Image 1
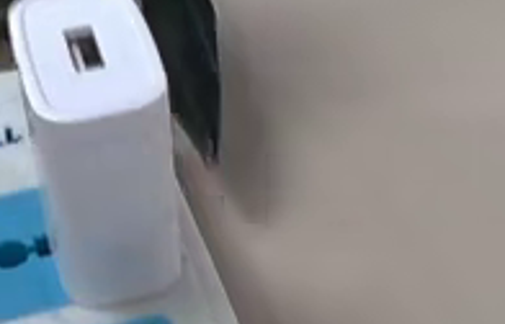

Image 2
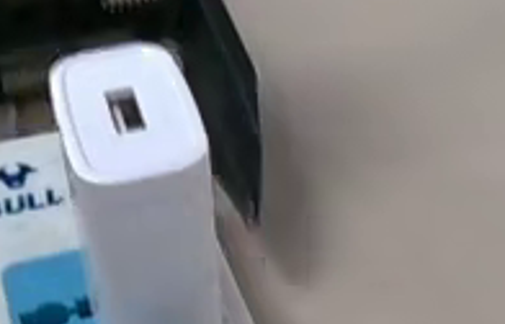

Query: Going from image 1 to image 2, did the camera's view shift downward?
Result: No
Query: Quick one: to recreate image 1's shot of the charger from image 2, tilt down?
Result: Yes
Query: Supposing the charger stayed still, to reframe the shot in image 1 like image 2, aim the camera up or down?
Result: Up
